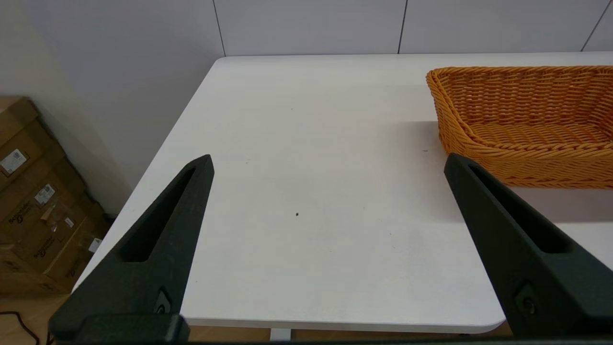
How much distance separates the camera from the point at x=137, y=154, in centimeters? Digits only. 91.2
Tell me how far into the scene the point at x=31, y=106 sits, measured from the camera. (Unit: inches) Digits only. 32.1
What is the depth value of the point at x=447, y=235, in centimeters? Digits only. 34.5
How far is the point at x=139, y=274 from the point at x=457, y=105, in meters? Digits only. 0.495
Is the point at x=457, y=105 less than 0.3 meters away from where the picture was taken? Nope.
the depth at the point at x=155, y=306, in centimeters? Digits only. 7.0
